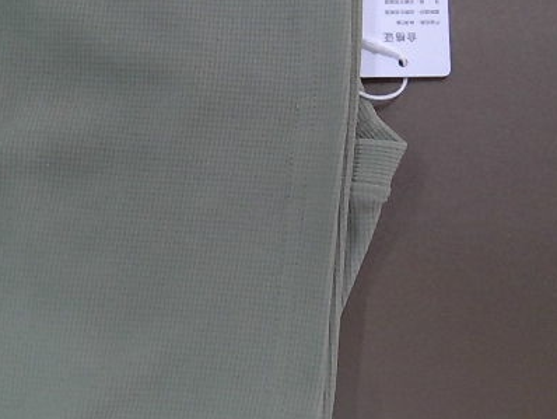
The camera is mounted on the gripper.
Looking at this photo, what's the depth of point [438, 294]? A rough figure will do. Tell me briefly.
Point [438, 294] is at a depth of 11 inches.
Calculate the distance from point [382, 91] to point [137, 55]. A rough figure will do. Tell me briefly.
The straight-line distance between point [382, 91] and point [137, 55] is 4 inches.
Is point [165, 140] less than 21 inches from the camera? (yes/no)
Yes.
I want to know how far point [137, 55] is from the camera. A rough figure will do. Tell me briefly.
The distance from the camera to point [137, 55] is 11 inches.
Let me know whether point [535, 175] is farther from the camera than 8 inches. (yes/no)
Yes.
